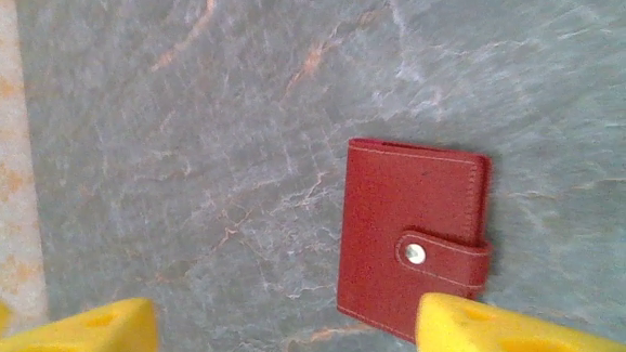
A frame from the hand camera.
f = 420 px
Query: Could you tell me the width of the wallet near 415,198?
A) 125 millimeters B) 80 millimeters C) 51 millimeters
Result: B)
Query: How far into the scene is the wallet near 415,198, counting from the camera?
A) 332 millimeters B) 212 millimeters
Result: B)
